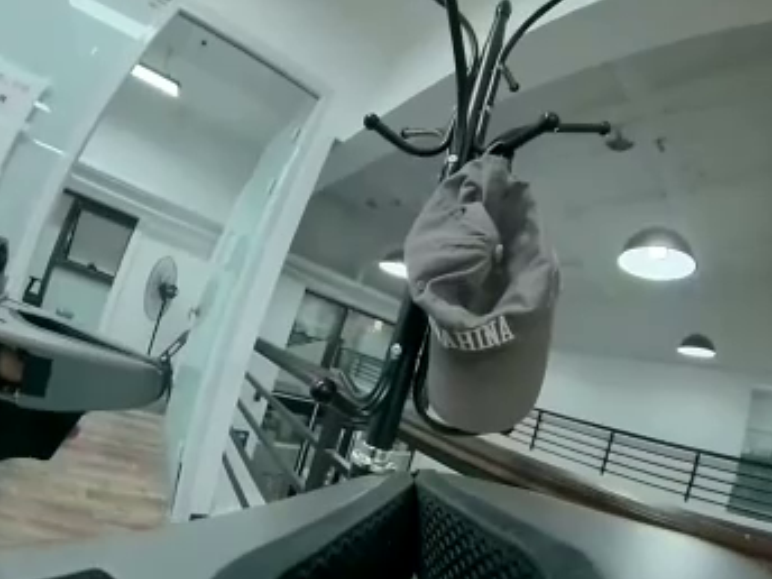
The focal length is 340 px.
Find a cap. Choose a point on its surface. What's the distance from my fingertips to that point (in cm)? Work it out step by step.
Where the fingertips would meet: pixel (393, 464), depth ≈ 10.7 cm
Cap: pixel (481, 256), depth ≈ 27.3 cm
Ahead = object depth - fingertip depth = 27.3 - 10.7 = 16.6 cm
Right of the fingertips ≈ 6.2 cm
Down from the fingertips ≈ -9.2 cm
Distance = √(ahead² + right² + down²) = √(16.6² + 6.2² + (-9.2)²) = 20.0 cm
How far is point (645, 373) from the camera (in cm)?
494.8
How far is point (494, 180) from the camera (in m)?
0.300
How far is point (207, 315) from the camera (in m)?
1.831
